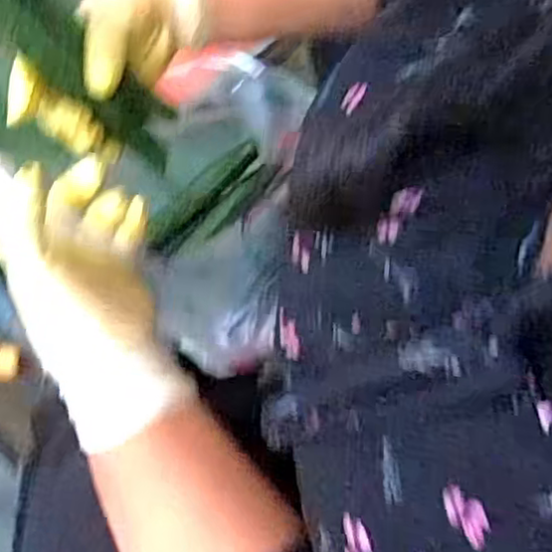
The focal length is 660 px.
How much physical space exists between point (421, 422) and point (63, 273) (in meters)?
0.20

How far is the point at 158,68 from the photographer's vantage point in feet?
1.45

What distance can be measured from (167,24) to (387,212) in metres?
0.27

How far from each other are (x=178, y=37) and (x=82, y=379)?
0.785 ft

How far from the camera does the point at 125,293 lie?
366 millimetres

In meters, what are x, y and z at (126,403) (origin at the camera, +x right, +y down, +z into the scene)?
(-0.077, 0.062, 0.335)

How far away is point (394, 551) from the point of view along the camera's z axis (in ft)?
0.74

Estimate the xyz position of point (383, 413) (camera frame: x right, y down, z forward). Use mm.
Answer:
(33, 44, 238)

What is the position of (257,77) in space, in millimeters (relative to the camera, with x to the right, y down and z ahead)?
(-21, -196, 626)

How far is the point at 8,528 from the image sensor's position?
0.49 meters

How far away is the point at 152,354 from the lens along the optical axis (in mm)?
348

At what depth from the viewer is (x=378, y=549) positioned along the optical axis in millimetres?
232

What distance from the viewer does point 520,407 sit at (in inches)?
7.87

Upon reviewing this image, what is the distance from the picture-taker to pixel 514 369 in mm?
202

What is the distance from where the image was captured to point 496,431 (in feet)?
0.67
